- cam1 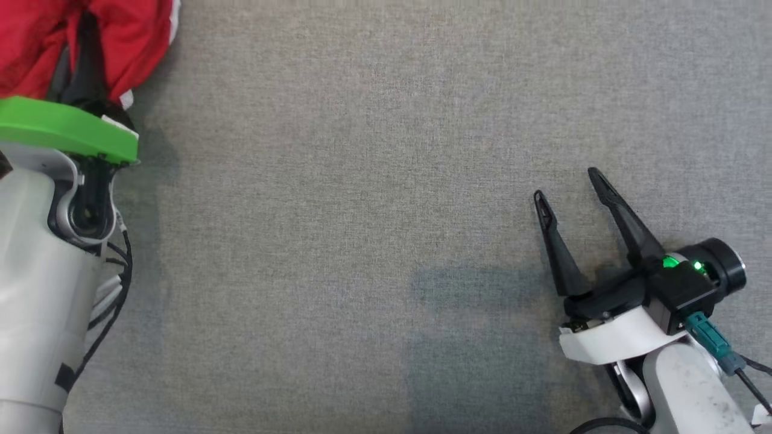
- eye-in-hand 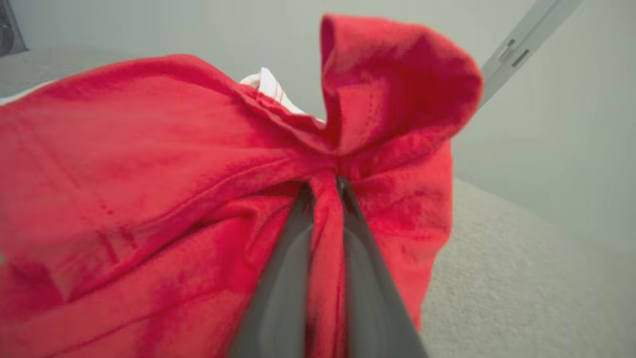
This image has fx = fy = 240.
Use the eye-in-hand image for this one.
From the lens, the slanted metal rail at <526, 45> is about 38.5 centimeters away.
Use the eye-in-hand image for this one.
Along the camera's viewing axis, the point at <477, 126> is 51.3 centimeters out.
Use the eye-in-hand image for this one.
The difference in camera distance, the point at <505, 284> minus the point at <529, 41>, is -21.0 centimeters.
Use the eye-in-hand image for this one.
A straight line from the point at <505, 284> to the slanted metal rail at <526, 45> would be 41.9 centimeters long.
